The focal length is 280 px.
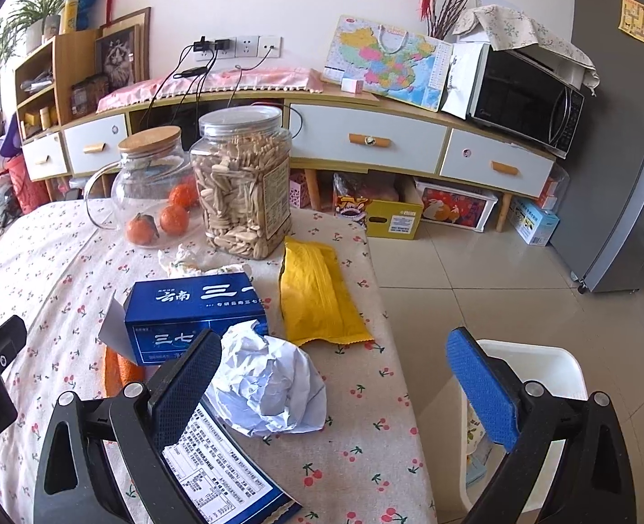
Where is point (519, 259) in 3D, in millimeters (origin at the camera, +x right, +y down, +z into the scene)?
(757, -6, 881)

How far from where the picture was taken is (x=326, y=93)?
27.12 inches

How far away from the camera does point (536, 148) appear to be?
714mm

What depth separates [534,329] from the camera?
2.085ft

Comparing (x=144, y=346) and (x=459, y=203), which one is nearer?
(x=144, y=346)

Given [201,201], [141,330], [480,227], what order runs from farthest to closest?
[480,227] > [201,201] > [141,330]

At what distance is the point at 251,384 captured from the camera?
136 millimetres

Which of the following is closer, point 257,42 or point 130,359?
point 130,359

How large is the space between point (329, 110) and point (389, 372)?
0.708 meters

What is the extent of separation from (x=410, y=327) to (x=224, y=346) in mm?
570

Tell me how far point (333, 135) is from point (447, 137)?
35.3 centimetres

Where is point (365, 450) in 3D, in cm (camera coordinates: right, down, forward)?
(3.0, 14.0, 17.0)

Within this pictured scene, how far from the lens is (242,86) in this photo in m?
0.671

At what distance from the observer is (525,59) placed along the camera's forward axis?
486 mm

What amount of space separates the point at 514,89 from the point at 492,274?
0.609m

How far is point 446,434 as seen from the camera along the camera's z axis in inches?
9.95

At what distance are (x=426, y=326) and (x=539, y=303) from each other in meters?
0.466

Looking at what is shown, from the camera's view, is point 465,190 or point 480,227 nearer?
point 465,190

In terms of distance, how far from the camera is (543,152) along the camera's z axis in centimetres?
71.1

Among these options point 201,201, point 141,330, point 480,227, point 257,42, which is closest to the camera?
point 141,330

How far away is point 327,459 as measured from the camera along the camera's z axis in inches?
6.38

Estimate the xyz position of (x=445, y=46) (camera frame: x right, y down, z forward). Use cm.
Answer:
(42.1, -75.1, 68.3)

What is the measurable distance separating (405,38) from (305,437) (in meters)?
1.085
